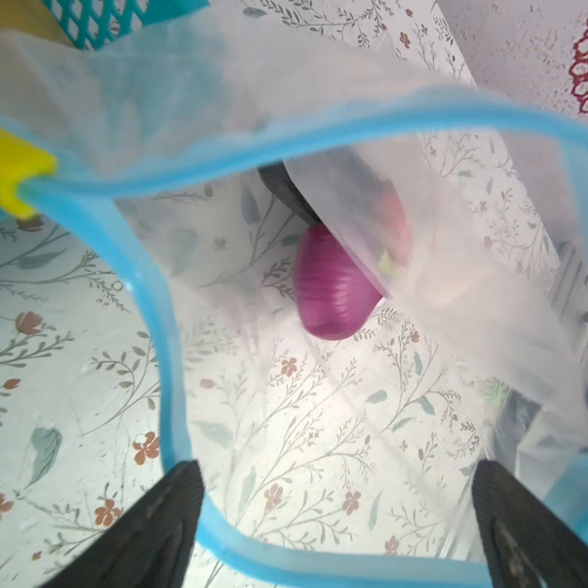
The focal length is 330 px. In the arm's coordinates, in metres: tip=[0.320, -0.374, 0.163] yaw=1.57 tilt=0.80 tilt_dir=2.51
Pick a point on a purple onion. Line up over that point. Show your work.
Purple onion: at (337, 297)
Spot straight below the gripper: (211, 401)
Offset right in the image ≈ 0.060 m
Offset up in the image ≈ 0.065 m
Image right, in the arm's axes = (cos(yaw), sin(yaw)) = (cos(1.57), sin(1.57)) = (0.001, 1.000)
Image up, in the arm's axes = (-sin(yaw), cos(yaw)) = (-1.000, 0.001)
Move = offset right * image right + offset up * image up = 0.060 * (0.001, 1.000) + 0.065 * (-1.000, 0.001) = (-0.065, 0.060) m
Target = tip + move = (0.320, -0.374) + (-0.065, 0.060) = (0.255, -0.314) m
Length of the move = sqrt((-0.065)^2 + 0.060^2) = 0.088 m
Lined up to begin with (within 0.02 m)? 0.088 >= 0.02, so no
